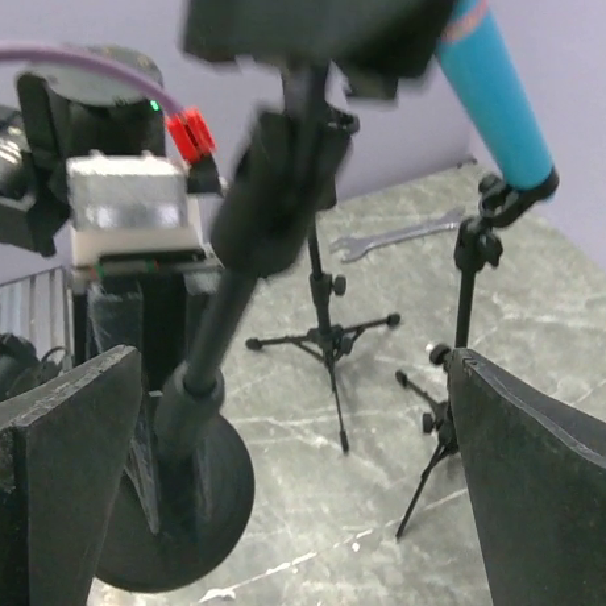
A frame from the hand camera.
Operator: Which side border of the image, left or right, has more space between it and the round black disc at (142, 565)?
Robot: right
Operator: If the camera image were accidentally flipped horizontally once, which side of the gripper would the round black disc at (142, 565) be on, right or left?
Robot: right
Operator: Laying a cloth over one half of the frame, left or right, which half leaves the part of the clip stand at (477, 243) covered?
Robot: right
